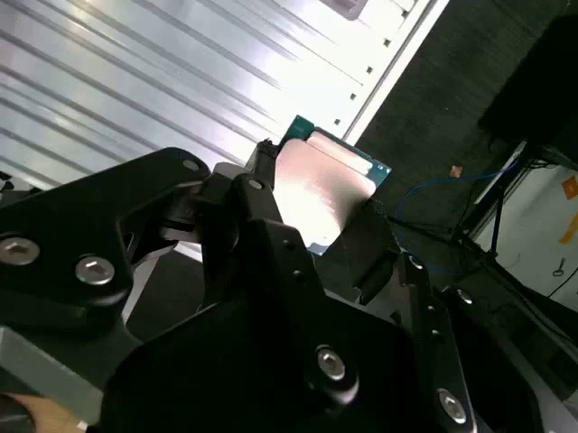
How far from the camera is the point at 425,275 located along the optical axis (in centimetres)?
11.4

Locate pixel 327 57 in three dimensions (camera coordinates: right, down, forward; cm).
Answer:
(4.4, -17.6, 39.6)

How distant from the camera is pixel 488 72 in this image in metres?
0.96

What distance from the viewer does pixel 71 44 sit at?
1.248 ft

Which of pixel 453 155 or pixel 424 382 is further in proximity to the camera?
pixel 453 155

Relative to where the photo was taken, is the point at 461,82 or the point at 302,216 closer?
the point at 302,216

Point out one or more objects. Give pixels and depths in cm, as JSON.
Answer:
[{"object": "cpu", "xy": [325, 193], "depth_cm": 15.2}]

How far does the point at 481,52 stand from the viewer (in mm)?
932

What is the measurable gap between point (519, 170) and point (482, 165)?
105 millimetres

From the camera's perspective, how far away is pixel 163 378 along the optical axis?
0.06 meters

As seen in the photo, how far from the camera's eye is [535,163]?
3.436 ft

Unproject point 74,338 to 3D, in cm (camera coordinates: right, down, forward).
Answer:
(-3.7, 2.1, 6.1)

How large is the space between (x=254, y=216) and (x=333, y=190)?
0.06 meters

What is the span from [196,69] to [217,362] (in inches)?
15.49

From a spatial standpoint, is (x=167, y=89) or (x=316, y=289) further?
(x=167, y=89)

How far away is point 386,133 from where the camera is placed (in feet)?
3.46

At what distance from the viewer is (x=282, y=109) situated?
1.388 ft

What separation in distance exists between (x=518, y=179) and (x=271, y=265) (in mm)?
1217
